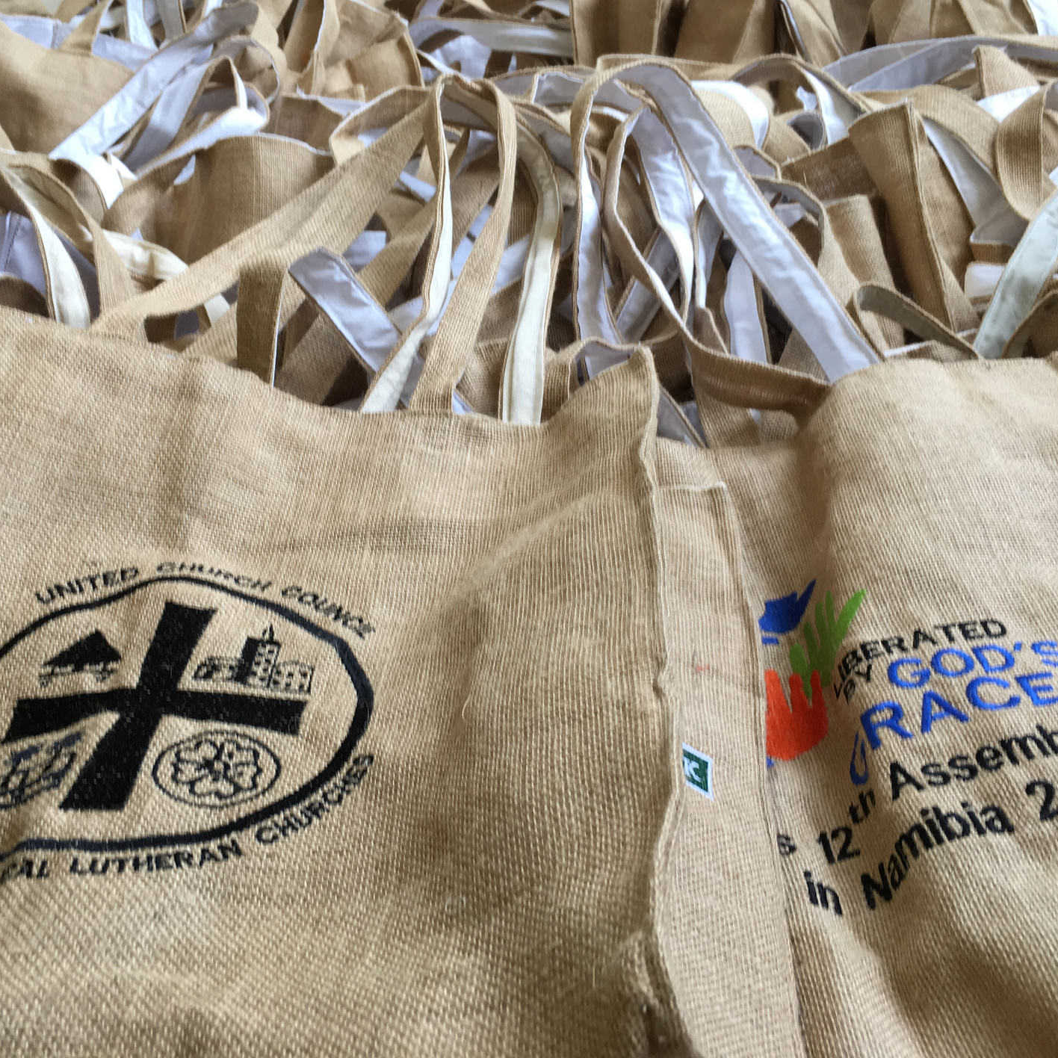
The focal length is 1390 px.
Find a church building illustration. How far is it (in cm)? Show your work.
Location: (258, 668)
Opposite edges: (199, 663), (312, 672)
Apparent span = √((312 - 199)² + (672 - 663)²) = 113 px
Physical span ≈ 4.2 cm
Distance = focal length · physical span / apparent span = 1390 · 4.2 / 113 = 51.7 cm
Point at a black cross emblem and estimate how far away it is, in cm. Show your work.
Location: (146, 714)
Opposite edges: (1, 742), (305, 701)
Apparent span = √((305 - 1)² + (742 - 701)²) = 307 px
Physical span ≈ 11.0 cm
Distance = focal length · physical span / apparent span = 1390 · 11.0 / 307 = 49.8 cm
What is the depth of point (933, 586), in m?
0.55
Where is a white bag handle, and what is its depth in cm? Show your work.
Location: (730, 215)
Opposite edges: (580, 93), (868, 365)
Apparent span = √((868 - 580)² + (365 - 93)²) = 396 px
Physical span ≈ 21.8 cm
Distance = focal length · physical span / apparent span = 1390 · 21.8 / 396 = 76.5 cm
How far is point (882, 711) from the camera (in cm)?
52.4
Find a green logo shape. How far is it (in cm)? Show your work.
Location: (823, 637)
Opposite edges: (802, 684), (861, 589)
Apparent span = √((861 - 802)² + (684 - 589)²) = 112 px
Physical span ≈ 4.6 cm
Distance = focal length · physical span / apparent span = 1390 · 4.6 / 112 = 57.1 cm
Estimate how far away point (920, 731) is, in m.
0.52
